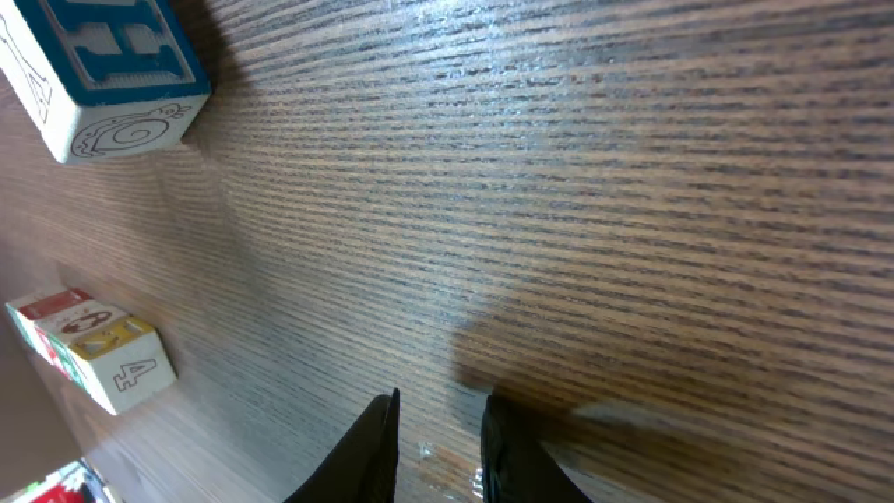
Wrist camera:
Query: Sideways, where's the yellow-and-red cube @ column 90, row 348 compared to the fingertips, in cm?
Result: It's 16.0 cm left.
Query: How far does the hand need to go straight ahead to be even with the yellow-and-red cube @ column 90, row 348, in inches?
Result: About 3.7 in along the axis.
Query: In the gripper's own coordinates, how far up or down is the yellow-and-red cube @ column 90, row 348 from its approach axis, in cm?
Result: You'd move 5.4 cm down.
